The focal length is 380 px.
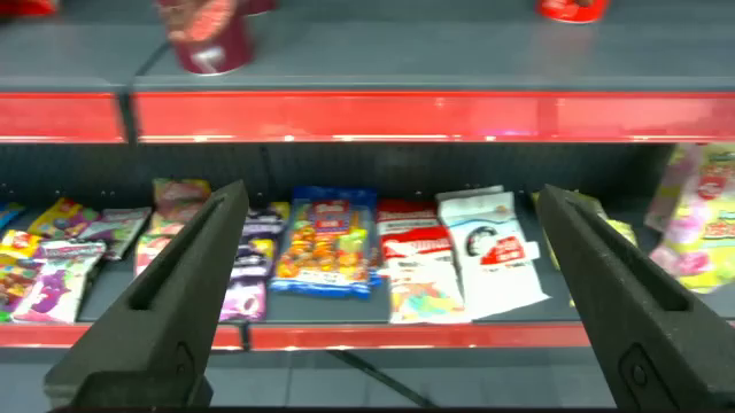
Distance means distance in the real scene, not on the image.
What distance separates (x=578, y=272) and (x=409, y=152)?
0.623 metres

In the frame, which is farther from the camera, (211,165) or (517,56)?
(211,165)

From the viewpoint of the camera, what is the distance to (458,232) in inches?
25.95

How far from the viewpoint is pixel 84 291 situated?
61.7 centimetres

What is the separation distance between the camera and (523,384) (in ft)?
2.997

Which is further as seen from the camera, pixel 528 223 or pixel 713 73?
pixel 528 223

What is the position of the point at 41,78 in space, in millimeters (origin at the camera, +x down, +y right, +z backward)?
(-113, -271, -309)

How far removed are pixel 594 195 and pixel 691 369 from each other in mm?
838

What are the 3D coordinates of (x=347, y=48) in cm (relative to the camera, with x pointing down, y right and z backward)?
(-15.4, -1.9, -34.8)

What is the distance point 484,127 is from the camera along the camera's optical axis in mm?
306

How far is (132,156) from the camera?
72.4cm

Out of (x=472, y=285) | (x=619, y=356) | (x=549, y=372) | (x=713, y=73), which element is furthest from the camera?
(x=549, y=372)

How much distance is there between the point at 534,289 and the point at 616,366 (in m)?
0.585

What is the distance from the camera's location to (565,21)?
39.8 centimetres

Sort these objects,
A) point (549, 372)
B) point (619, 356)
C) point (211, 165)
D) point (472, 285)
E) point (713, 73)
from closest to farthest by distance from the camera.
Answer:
point (619, 356) → point (713, 73) → point (472, 285) → point (211, 165) → point (549, 372)

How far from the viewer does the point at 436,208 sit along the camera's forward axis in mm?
738

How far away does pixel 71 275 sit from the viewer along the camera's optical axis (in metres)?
0.619

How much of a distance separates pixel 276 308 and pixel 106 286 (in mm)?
302

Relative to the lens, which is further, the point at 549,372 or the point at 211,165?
the point at 549,372

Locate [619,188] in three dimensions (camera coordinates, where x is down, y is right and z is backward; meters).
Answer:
(-0.054, 0.525, -0.782)

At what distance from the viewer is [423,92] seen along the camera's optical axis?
297 mm

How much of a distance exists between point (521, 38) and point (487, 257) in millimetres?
368

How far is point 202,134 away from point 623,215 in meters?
0.787
